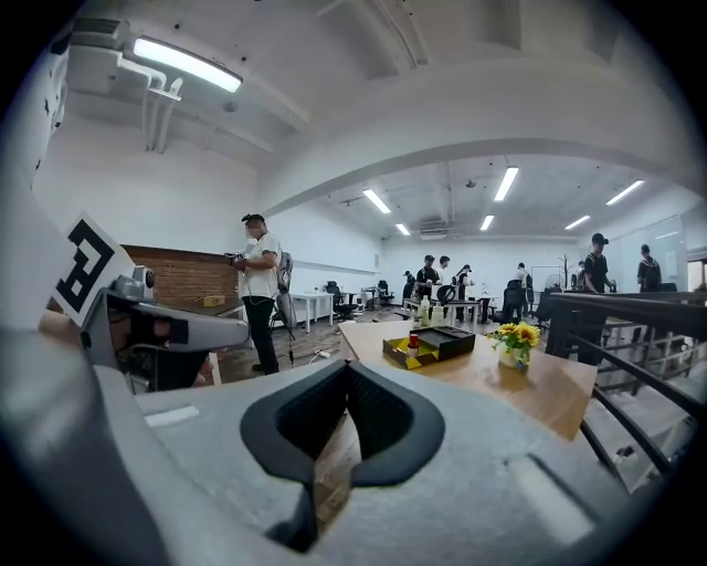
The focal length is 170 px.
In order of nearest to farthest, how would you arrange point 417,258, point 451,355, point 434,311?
point 451,355
point 434,311
point 417,258

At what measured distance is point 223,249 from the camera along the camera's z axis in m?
2.309

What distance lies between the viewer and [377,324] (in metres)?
1.195

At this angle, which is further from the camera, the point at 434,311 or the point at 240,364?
the point at 240,364

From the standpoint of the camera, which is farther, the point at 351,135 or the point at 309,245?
the point at 309,245

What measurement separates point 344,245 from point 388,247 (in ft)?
8.504

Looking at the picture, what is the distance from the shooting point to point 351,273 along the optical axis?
214.28 inches

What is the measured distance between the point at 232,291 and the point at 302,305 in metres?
1.614

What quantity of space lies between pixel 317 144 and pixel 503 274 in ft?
20.866

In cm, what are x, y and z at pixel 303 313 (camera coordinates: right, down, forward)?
(-116.1, 78.1, 383.2)

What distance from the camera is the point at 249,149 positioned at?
89.87 inches

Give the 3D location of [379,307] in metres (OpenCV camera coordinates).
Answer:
(1.005, 1.021, 6.114)

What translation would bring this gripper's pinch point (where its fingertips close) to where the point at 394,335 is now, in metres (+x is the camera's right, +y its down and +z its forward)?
(0.261, 0.276, 0.849)

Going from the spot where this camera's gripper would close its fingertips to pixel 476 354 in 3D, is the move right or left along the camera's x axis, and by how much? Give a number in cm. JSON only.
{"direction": "right", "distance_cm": 57.5}

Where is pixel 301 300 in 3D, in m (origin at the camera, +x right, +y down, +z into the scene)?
(-1.191, 0.458, 3.775)

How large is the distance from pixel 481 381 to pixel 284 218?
3762mm

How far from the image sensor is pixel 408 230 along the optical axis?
547.3 centimetres

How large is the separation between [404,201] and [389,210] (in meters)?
0.998

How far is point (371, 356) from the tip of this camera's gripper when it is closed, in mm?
634

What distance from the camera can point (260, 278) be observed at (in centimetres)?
137.0

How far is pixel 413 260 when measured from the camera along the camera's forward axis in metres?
6.251

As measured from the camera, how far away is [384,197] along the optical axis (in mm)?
4279

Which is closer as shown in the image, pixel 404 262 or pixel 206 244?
pixel 206 244

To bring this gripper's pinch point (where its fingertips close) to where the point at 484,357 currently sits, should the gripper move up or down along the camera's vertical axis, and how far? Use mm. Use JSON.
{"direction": "down", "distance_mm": 285}

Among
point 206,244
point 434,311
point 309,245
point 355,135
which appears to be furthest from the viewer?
point 309,245

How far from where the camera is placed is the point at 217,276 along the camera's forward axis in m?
2.286

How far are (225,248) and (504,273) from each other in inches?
295.48
